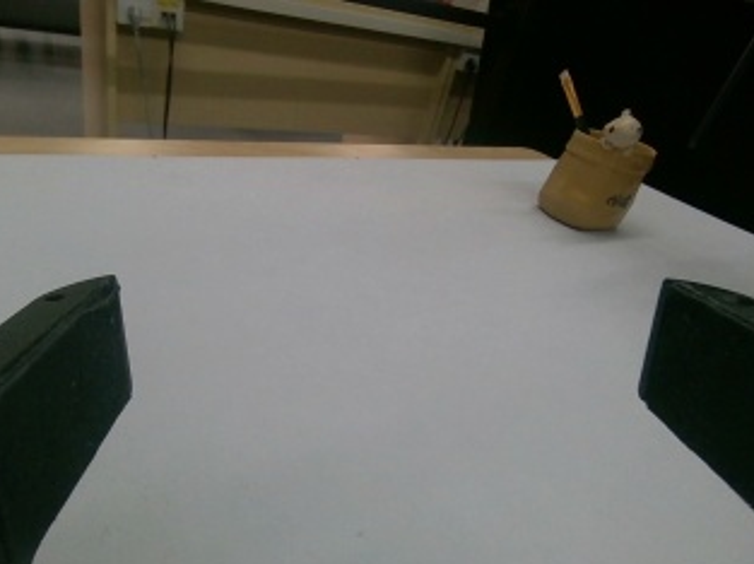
What's the distance to the wooden brush holder from the camera position? In centimeters, please. Answer in JSON. -> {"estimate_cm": 45.2}
Hey, how wide's the wooden brush holder? In centimeters, please. Answer in JSON. -> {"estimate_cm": 7.3}
